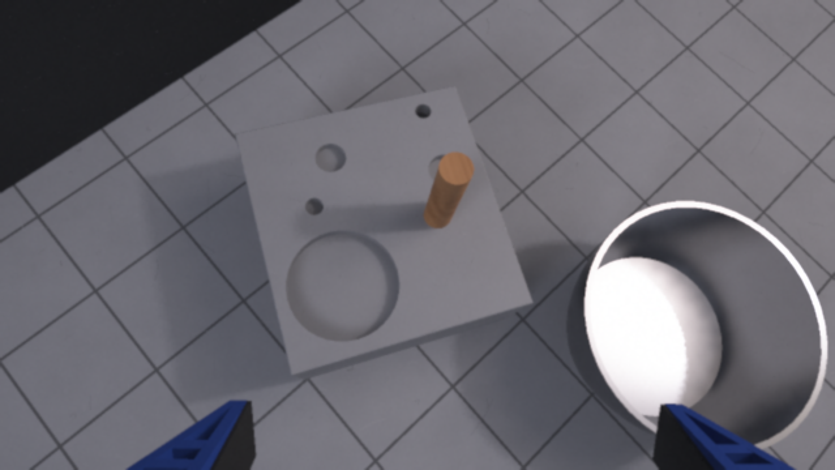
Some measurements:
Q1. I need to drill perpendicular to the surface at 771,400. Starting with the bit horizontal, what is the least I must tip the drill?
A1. about 10 degrees

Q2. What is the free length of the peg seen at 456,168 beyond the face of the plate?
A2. about 0.055 meters

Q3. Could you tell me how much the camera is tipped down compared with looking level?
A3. about 72 degrees

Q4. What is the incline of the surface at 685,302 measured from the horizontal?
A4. about 0 degrees

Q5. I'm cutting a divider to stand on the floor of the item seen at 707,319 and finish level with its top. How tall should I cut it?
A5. about 0.056 meters

